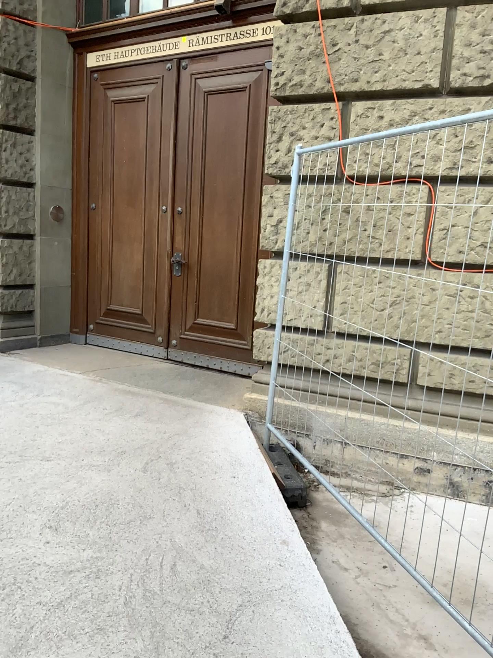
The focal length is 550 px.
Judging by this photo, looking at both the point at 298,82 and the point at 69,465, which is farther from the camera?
the point at 298,82

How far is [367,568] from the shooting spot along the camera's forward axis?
2.65 meters

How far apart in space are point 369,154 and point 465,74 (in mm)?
689

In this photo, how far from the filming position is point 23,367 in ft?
15.8

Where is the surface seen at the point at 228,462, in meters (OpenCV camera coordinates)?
(-0.11, 0.79, 3.18)

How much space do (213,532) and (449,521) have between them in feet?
4.86

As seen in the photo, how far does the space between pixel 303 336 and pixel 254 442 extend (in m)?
0.79

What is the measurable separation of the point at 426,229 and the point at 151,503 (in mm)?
2053

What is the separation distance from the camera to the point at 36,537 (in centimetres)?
238

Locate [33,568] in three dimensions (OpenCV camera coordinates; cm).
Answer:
(-85, 96, 218)

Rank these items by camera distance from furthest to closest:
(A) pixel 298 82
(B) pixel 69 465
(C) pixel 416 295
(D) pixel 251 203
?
(D) pixel 251 203 > (A) pixel 298 82 > (C) pixel 416 295 > (B) pixel 69 465

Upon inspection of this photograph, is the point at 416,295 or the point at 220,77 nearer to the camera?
the point at 416,295

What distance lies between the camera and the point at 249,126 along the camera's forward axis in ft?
15.3

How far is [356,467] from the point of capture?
365 centimetres

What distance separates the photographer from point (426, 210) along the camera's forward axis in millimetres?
3002

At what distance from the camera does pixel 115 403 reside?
4.05m

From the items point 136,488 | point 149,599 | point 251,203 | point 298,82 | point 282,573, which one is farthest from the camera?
point 251,203

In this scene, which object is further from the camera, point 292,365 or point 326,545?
point 292,365

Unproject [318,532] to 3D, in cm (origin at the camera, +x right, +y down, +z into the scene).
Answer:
(38, 111, 298)

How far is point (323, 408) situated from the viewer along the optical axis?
3748 millimetres

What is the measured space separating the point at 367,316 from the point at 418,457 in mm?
961

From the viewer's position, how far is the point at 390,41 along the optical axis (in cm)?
332

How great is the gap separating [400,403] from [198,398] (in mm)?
1518
